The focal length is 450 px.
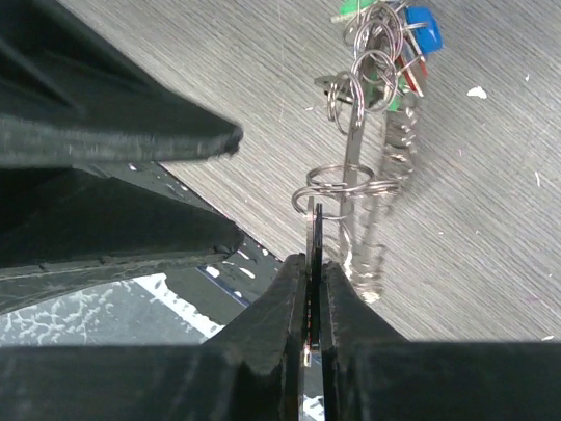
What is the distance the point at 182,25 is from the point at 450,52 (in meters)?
0.173

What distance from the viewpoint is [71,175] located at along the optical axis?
165 mm

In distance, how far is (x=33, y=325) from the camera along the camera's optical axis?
0.533 metres

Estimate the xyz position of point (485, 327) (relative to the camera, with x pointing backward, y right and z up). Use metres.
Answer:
(-0.318, 0.152, -0.087)

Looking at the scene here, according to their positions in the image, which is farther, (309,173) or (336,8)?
(309,173)

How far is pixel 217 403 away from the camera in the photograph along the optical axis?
3.2 centimetres

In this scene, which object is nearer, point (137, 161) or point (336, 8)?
point (137, 161)

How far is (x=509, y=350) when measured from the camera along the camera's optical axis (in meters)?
0.032

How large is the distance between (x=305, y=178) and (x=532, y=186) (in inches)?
5.83

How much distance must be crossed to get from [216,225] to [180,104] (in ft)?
0.129

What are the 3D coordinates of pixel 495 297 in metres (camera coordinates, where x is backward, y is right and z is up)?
(-0.304, 0.152, -0.062)

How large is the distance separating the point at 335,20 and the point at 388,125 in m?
0.069

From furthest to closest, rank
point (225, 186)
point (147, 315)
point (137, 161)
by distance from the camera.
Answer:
point (147, 315), point (225, 186), point (137, 161)

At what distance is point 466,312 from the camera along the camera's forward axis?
1.044 ft

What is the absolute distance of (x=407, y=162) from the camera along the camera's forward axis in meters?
0.285

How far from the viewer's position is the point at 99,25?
32.7 centimetres

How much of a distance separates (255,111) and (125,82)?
18.8 cm

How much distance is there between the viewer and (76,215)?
5.70 inches

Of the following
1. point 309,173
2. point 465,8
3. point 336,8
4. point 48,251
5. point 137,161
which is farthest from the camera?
point 309,173

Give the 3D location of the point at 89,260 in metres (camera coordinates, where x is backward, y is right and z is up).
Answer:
(-0.128, -0.052, -0.014)

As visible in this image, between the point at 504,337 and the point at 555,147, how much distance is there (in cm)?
14.8

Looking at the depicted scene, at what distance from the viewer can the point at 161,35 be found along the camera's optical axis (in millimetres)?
312
